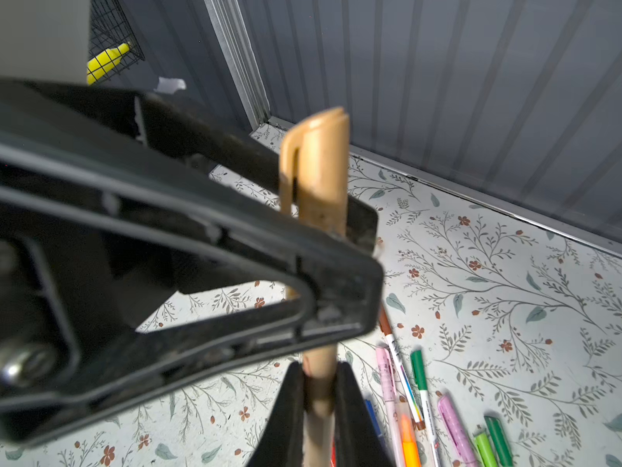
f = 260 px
If I'm looking through this camera, how far away is the surface at 411,408?
Roughly 30.6 cm from the viewpoint.

depth from camera for the surface at 534,379
The depth is 30.5 cm.

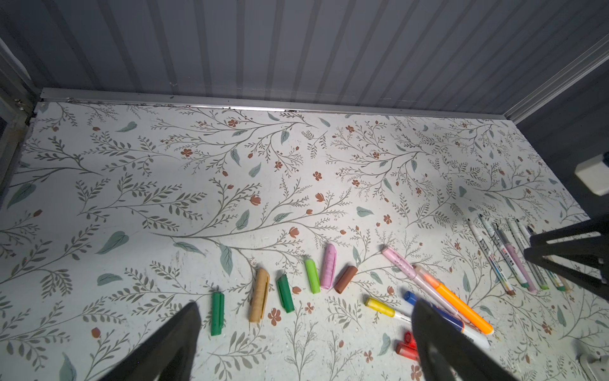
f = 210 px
If I'm looking through this camera, how far away is the surface at 372,241?
Roughly 35.0 cm from the viewpoint.

depth from camera for the surface at 217,237
The depth is 28.8 cm.

